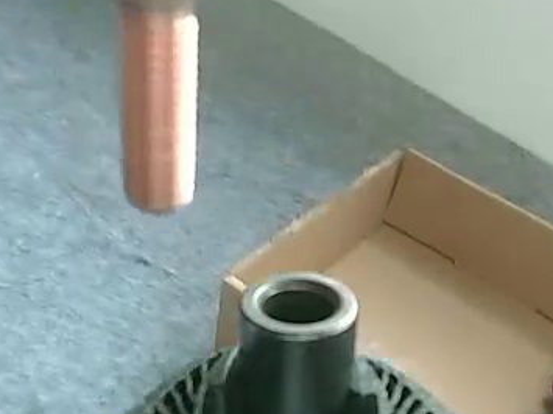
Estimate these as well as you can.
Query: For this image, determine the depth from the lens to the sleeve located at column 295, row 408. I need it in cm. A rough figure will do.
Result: Around 11 cm
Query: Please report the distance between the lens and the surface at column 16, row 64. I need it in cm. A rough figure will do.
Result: Around 50 cm
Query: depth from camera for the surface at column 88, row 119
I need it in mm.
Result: Around 461 mm
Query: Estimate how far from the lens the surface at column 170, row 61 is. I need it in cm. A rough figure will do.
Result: Around 9 cm
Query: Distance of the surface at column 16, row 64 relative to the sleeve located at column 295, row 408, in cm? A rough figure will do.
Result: Around 45 cm
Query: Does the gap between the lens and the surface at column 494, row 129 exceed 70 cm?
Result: No
